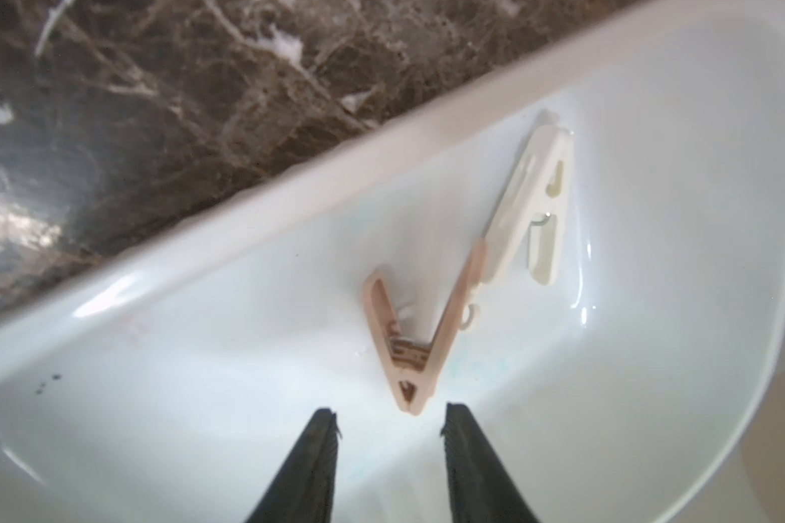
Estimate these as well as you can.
<question>find the forward offset of the white tray near 610,372 from the fingertips along the gripper's axis
(in metres) A rough figure will do. Reply in plain English.</question>
<answer>It's 0.05 metres.</answer>
<question>Say whether the white tray near 610,372 is left of the gripper.</question>
<answer>Nope.</answer>
